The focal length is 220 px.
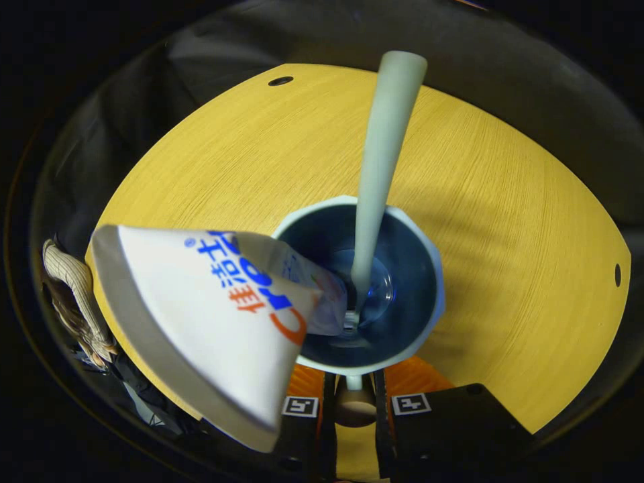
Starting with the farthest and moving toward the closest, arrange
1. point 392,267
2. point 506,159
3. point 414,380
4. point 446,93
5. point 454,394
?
point 446,93 > point 506,159 > point 392,267 > point 414,380 > point 454,394

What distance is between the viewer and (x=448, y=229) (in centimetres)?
17.2

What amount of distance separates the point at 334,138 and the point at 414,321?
0.753 ft

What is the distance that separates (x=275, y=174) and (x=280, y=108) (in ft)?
0.53

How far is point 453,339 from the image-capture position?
0.14 meters

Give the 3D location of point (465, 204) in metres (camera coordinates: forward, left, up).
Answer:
(0.176, -0.140, 0.043)

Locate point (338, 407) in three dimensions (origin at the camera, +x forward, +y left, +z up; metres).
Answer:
(0.065, -0.003, -0.080)

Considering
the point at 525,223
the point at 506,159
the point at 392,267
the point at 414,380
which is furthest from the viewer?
the point at 506,159

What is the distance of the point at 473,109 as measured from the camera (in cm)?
22.3

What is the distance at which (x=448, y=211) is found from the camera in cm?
17.7

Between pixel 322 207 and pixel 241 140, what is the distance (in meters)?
0.25

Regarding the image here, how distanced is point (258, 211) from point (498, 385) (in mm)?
324

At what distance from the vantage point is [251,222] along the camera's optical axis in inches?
8.01

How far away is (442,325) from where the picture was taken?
148 mm

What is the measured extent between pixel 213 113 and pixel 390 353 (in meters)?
0.48

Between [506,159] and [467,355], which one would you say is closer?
[467,355]

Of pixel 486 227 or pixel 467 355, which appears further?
pixel 486 227

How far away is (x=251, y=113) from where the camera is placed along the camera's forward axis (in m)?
0.28

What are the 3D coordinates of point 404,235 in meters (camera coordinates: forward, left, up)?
(0.087, -0.035, 0.003)

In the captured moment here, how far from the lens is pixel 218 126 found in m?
0.28

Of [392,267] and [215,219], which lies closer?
[392,267]

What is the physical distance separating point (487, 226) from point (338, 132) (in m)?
0.21

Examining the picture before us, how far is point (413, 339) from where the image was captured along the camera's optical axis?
2.72 inches
